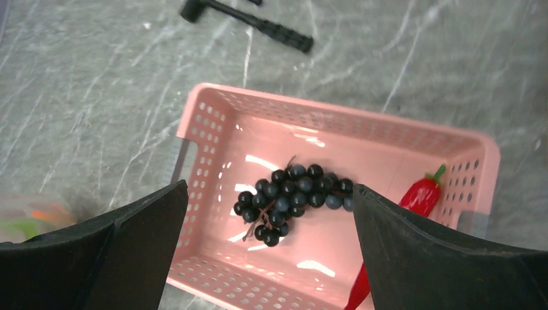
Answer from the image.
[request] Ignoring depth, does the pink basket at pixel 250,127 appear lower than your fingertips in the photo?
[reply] No.
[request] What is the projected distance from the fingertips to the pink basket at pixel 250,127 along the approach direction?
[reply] Something like 18.2 cm.
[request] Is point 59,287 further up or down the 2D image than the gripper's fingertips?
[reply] Point 59,287 is further down in the 2D image.
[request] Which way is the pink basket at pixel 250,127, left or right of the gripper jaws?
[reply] Should be left.
